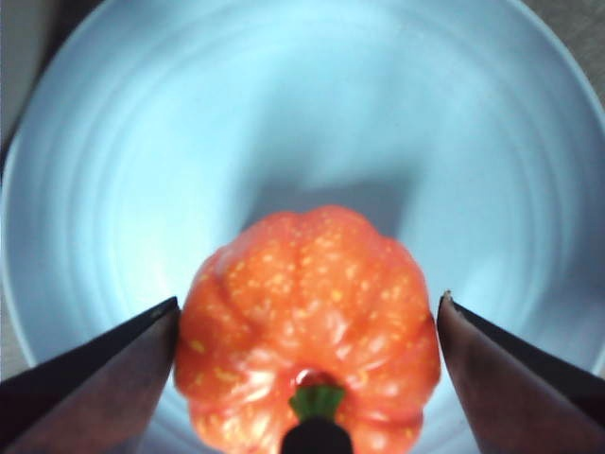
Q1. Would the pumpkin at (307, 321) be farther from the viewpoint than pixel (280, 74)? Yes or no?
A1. No.

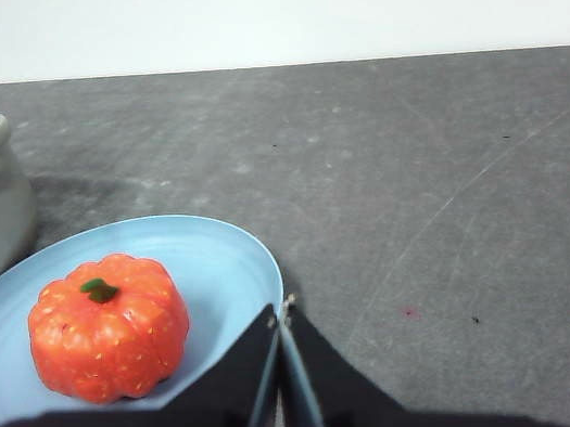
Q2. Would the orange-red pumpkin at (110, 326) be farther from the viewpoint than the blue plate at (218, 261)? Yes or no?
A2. No.

